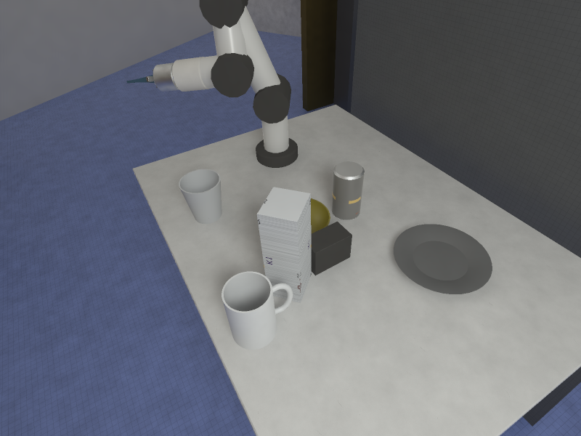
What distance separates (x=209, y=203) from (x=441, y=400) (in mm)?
570

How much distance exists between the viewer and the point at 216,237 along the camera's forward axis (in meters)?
0.827

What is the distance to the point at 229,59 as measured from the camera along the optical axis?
79.3 centimetres

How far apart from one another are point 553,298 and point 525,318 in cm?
7.9

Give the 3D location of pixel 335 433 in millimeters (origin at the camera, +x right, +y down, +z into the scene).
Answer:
(64, 305, 525)

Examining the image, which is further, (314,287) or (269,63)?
(269,63)

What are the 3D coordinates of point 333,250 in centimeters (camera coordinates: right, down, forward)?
(8.4, 6.3, 71.9)

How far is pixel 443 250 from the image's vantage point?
0.766 metres

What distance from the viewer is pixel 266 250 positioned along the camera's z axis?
620 millimetres

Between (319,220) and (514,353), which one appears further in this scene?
(319,220)

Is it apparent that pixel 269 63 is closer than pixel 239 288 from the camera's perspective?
No

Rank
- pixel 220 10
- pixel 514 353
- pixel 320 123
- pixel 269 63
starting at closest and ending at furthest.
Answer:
pixel 514 353 < pixel 220 10 < pixel 269 63 < pixel 320 123

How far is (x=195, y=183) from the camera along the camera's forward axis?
0.864m

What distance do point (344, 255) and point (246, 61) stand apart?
474mm

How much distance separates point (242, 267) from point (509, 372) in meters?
0.496

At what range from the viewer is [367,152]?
105.9 cm

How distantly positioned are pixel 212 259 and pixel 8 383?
1.111m

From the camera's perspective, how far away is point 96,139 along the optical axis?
2585 millimetres

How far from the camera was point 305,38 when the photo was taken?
2431mm

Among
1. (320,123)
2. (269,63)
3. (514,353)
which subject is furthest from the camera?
(320,123)

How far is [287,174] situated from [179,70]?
0.361 meters

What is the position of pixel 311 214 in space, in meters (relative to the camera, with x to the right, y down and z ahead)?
(0.050, -0.009, 0.858)

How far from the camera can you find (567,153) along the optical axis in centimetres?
76.4
